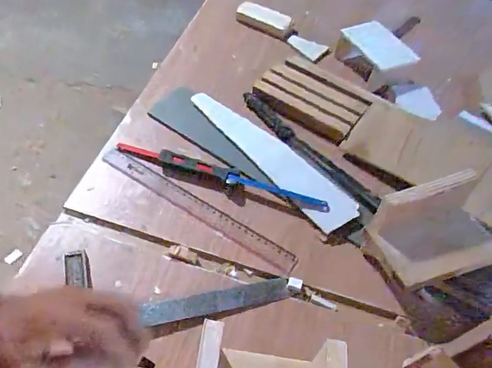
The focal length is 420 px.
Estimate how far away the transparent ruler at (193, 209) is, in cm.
55.8
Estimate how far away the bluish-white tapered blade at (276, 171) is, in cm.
60.0
